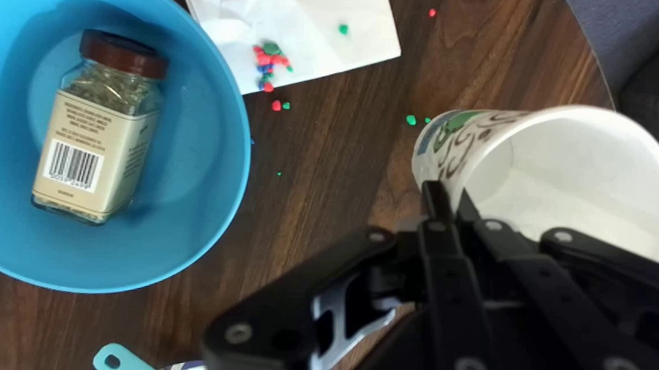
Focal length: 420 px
For a vector drawn from the paper cup located at x=558, y=167 to the spice jar located at x=109, y=96 in image coordinates, does its horizontal component point left or right?
a) right
b) left
b
From the camera's view, which of left or right makes the statement 'the spice jar located at x=109, y=96 lies to the ___ of the paper cup located at x=558, y=167' true?
a) left
b) right
a
